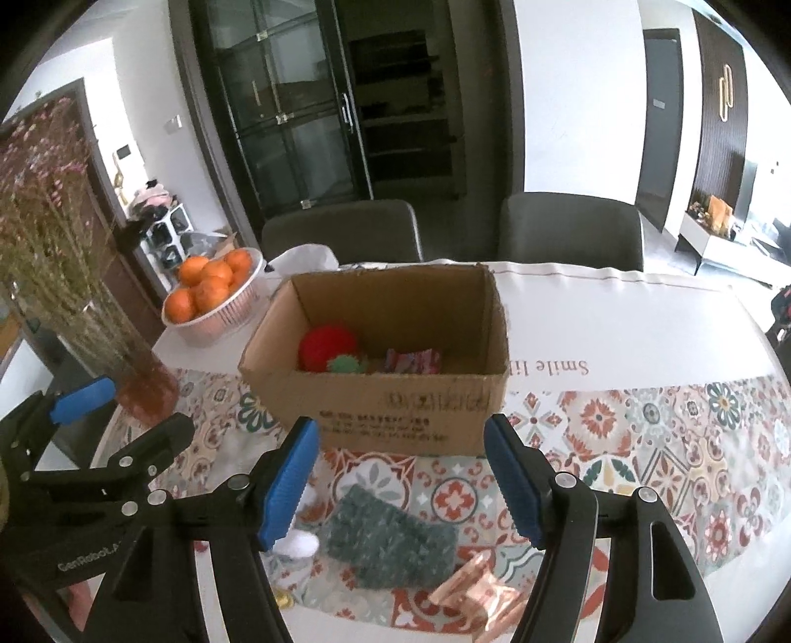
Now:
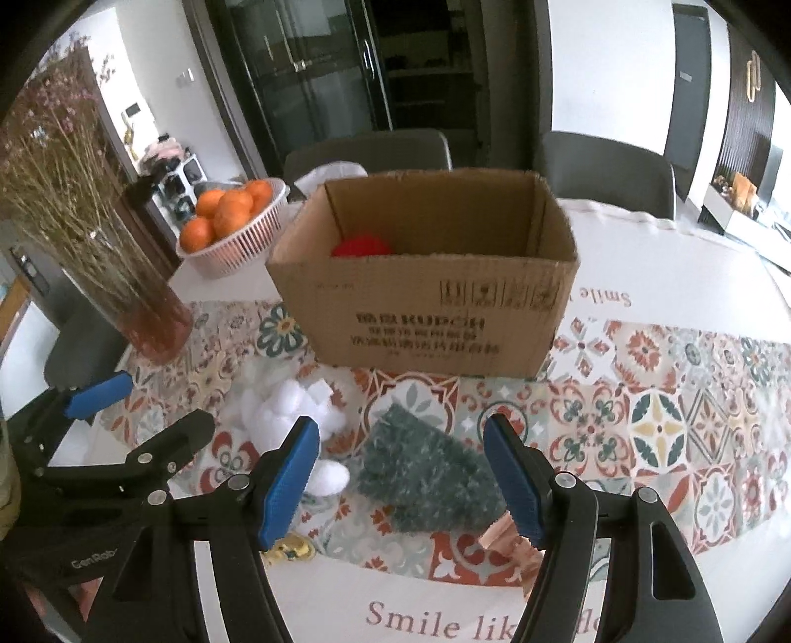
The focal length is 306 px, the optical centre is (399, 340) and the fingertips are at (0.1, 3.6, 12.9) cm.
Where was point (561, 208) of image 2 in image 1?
[504, 306]
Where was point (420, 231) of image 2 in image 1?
[381, 321]
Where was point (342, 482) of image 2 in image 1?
[313, 548]
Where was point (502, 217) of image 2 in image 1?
[455, 308]
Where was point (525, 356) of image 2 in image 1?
[471, 441]
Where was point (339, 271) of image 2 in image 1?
[299, 381]
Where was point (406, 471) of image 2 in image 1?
[366, 540]
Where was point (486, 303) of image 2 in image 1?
[426, 408]
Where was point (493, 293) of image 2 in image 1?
[431, 400]
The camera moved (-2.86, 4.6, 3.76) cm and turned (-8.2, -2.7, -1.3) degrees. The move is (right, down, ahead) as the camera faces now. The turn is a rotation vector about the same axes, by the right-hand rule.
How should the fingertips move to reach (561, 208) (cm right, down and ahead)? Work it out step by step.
In image 1: (504, 306)
Lens distortion: too large to triangulate
Estimated depth ≈ 20.3 cm
Right of the camera ≈ 12.9 cm
Down from the camera ≈ -10.5 cm
From the fingertips = (right, down, depth) - fingertips = (12.9, -10.5, 20.3) - (0.1, 3.6, 12.9) = (12.8, -14.1, 7.4) cm
Between the fingers? no
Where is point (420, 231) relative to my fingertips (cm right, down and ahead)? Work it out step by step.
In image 1: (381, 321)
Lens distortion: too large to triangulate
Estimated depth ≈ 33.1 cm
Right of the camera ≈ 2.4 cm
Down from the camera ≈ -12.4 cm
From the fingertips = (right, down, depth) - fingertips = (2.4, -12.4, 33.1) - (0.1, 3.6, 12.9) = (2.3, -16.0, 20.2) cm
Between the fingers? no
